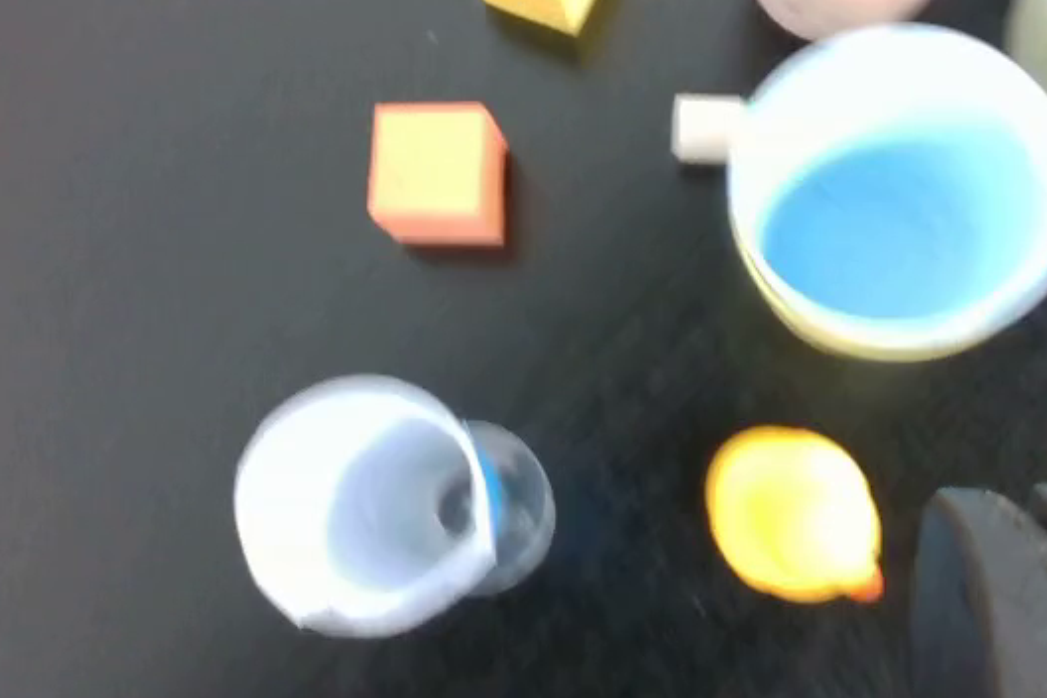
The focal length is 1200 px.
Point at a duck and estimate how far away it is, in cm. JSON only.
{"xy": [794, 518], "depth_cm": 34.9}
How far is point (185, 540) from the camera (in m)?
0.408
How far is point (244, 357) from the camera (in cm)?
42.4
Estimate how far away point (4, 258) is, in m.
0.447
